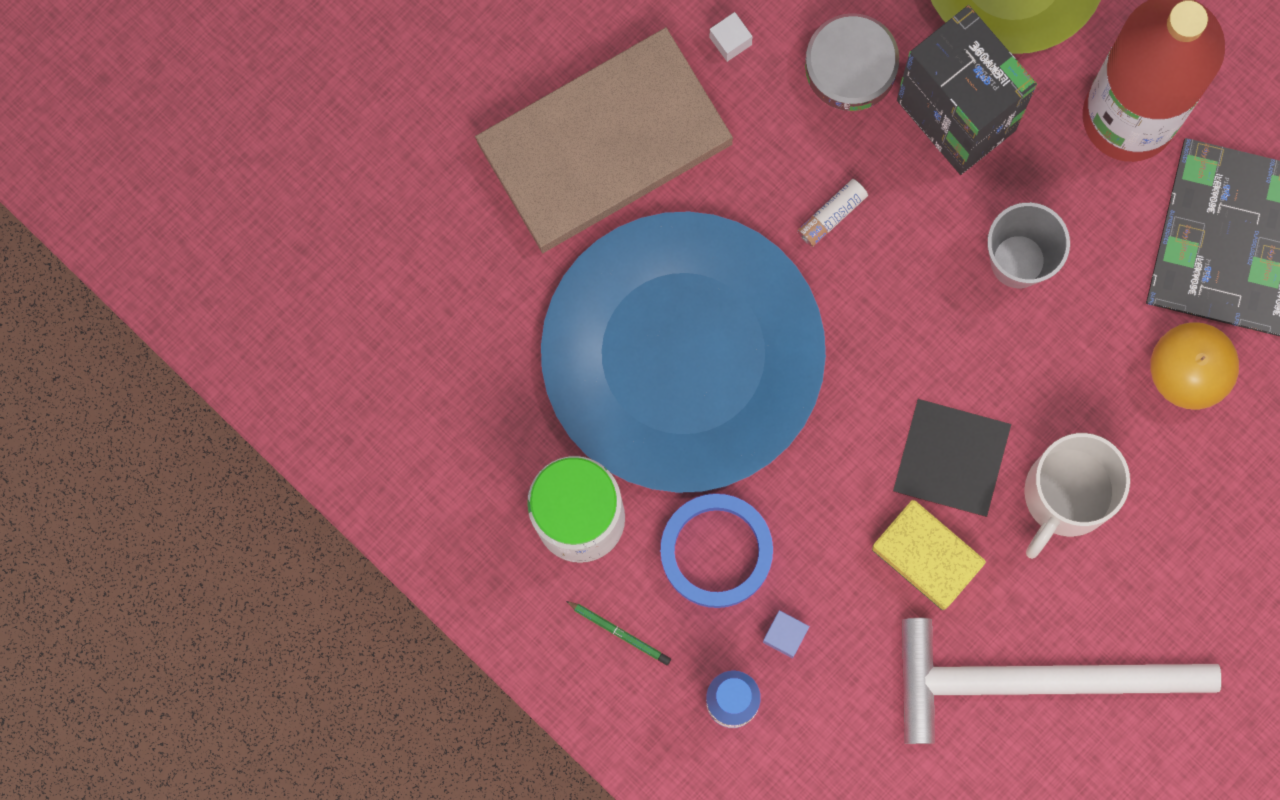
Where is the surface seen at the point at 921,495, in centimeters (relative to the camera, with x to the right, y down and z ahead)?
(25.4, 8.6, 250.5)

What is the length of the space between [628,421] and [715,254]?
173 millimetres

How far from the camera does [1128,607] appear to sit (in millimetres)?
2488

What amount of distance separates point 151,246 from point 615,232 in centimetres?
42.8

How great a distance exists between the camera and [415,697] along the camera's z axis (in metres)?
3.37

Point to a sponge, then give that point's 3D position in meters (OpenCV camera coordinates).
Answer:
[928, 555], at (0.256, 0.138, 2.465)

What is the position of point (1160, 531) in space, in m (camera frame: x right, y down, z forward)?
(0.468, 0.118, 2.498)

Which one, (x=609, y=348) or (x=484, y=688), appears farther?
(x=484, y=688)

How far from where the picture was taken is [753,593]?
97.91 inches

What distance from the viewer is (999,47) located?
2396 mm

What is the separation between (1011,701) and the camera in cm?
247.8

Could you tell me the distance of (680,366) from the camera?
2.53m

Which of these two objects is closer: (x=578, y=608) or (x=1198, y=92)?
(x=1198, y=92)

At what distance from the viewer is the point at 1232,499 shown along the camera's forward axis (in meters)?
2.50

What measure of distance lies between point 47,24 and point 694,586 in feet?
2.63

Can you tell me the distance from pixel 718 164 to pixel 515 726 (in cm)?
103.6

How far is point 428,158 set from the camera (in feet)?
8.41
